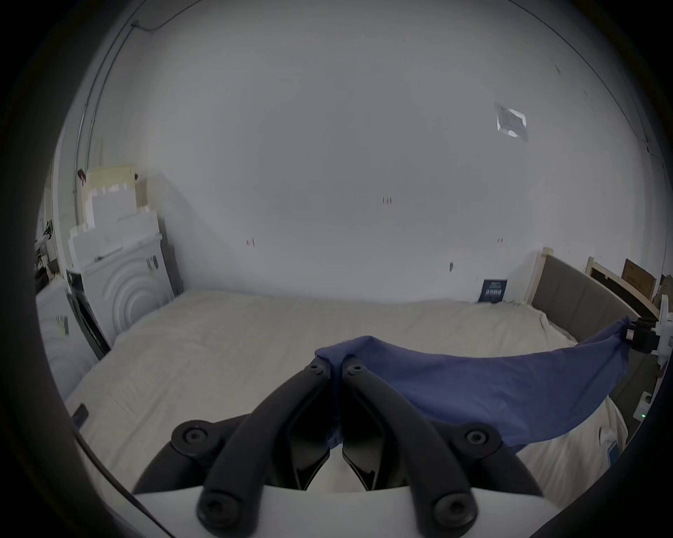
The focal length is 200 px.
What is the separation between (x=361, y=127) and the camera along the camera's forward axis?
0.688 meters

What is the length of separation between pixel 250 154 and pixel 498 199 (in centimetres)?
120.0

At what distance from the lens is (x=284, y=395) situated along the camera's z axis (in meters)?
0.068

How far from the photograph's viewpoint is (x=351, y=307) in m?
0.868

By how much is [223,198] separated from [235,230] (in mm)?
183

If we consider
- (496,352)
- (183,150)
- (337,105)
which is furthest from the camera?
(183,150)

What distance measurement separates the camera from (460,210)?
76.0 centimetres

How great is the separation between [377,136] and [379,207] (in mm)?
309

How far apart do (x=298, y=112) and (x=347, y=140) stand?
10.34 inches

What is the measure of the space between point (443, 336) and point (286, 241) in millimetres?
784

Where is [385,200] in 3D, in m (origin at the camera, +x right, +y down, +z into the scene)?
(0.203, -0.291, 0.793)

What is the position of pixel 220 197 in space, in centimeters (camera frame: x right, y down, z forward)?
(-59.7, -36.8, 86.1)

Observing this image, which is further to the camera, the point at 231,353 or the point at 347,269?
the point at 347,269

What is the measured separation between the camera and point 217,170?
81.1 cm

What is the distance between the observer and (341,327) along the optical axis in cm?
72.9

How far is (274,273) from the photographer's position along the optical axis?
97.1 cm

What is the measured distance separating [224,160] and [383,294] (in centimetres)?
104.1

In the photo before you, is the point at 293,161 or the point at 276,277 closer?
the point at 293,161

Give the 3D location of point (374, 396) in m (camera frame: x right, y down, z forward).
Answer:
(0.015, 0.051, 0.068)

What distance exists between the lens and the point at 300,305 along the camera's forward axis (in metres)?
0.876

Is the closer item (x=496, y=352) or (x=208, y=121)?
(x=496, y=352)

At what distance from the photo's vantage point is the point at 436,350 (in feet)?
1.907

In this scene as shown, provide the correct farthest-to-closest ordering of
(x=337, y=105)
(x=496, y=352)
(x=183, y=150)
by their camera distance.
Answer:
1. (x=183, y=150)
2. (x=337, y=105)
3. (x=496, y=352)
